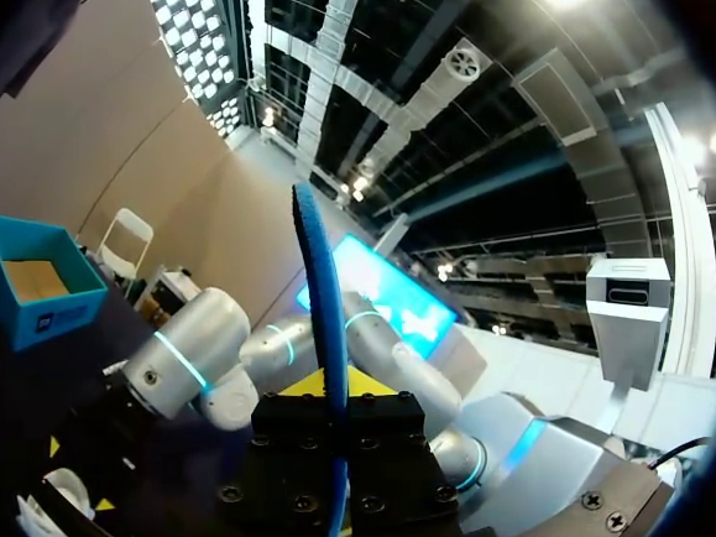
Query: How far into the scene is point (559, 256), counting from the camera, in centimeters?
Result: 411.7 cm
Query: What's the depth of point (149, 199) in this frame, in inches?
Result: 71.3 in
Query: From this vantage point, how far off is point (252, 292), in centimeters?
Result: 214.4 cm
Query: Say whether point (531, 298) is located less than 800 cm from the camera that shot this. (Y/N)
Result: Y
